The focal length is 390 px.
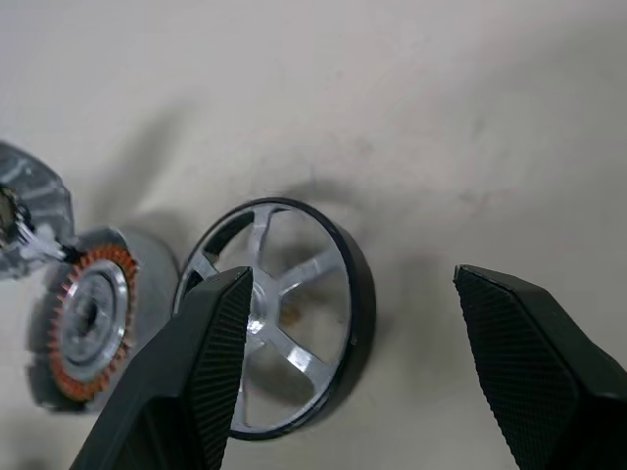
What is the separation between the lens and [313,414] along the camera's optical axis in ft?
0.376

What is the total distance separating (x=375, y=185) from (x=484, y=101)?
5.0cm

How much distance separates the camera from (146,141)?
0.813 feet

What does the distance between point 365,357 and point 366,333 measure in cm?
1.1

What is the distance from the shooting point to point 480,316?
0.089 meters

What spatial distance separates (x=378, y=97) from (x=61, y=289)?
20.0 cm

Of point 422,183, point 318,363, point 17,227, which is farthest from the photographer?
point 17,227

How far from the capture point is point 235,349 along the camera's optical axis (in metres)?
0.084

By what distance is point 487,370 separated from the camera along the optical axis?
8.6 cm

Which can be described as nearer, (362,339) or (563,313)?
(563,313)

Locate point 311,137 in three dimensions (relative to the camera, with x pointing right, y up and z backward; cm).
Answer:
(0.0, 4.6, -18.0)

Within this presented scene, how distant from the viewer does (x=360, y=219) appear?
152 millimetres

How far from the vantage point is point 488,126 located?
0.452ft

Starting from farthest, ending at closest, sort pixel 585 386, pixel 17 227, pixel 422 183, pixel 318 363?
pixel 17 227
pixel 422 183
pixel 318 363
pixel 585 386

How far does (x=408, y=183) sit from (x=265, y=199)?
0.054 m

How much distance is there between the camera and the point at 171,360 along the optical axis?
6.3 centimetres

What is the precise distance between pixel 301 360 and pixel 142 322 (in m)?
0.096

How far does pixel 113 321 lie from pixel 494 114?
192 millimetres

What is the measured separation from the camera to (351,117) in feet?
0.558

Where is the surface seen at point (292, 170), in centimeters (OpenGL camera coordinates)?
(-0.9, 3.1, -18.1)

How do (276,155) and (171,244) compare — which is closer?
(276,155)

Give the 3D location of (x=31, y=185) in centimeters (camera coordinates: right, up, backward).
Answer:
(-14.0, 2.6, -19.2)

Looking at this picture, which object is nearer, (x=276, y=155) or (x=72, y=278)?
(x=276, y=155)
